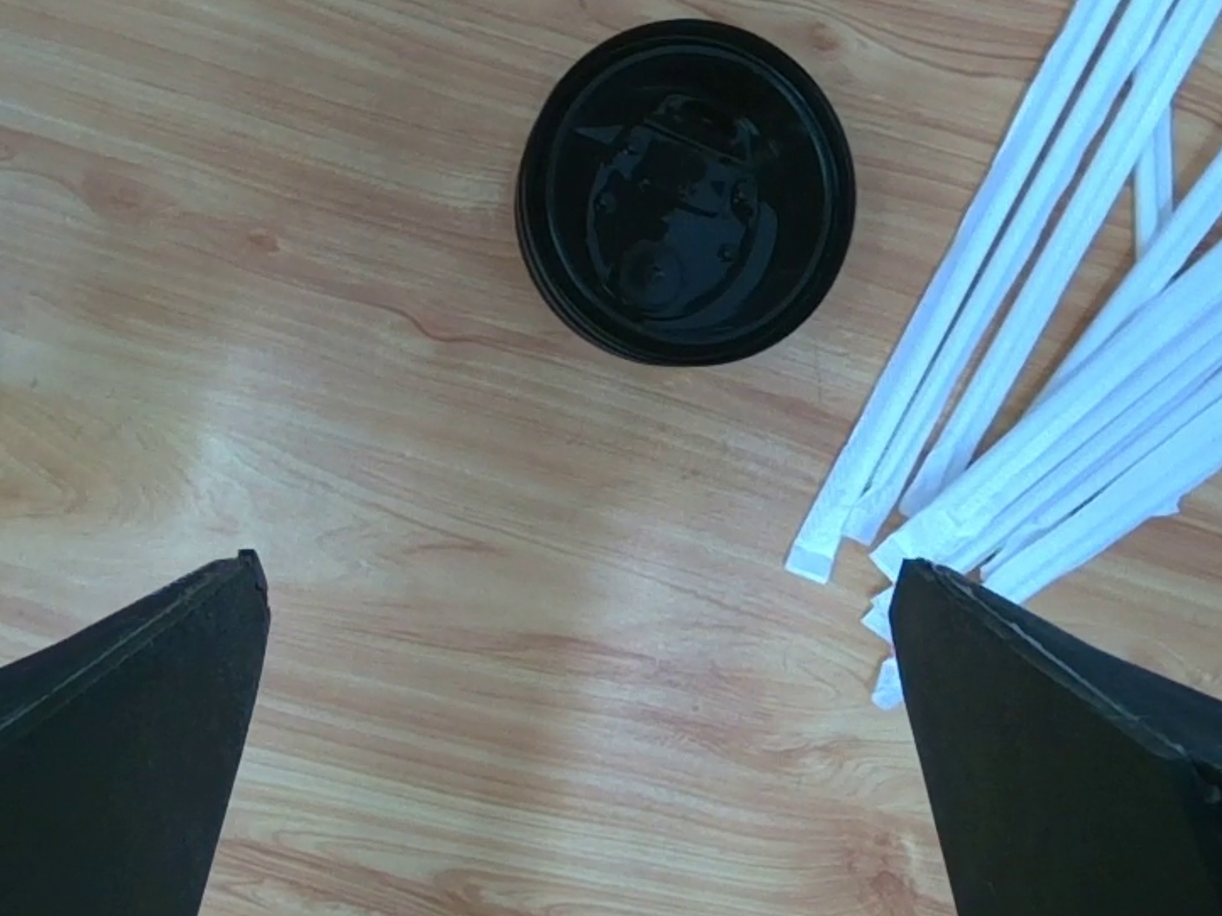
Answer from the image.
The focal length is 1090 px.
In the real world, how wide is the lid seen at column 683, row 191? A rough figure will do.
Probably around 0.09 meters.
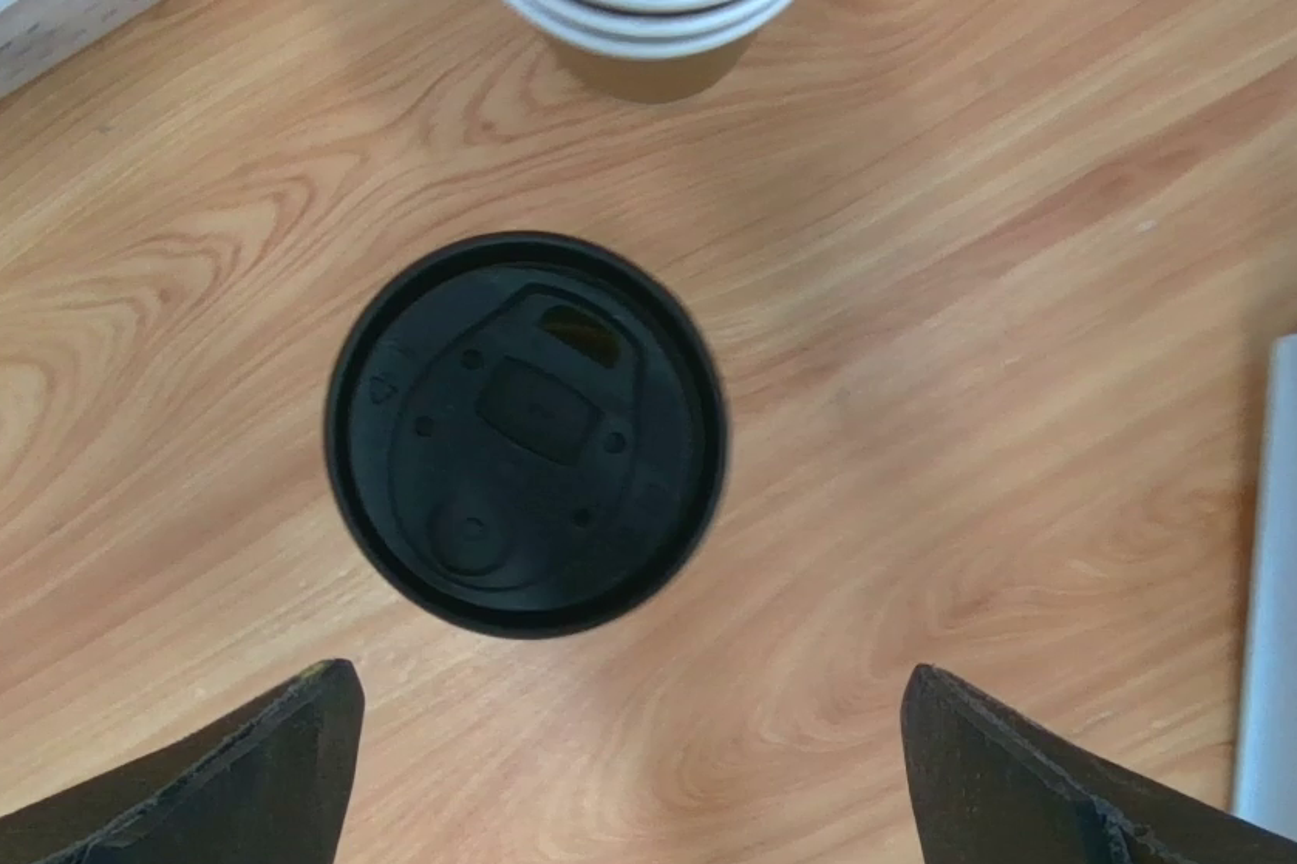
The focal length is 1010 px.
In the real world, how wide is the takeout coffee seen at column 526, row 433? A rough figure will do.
Probably around 0.09 meters.
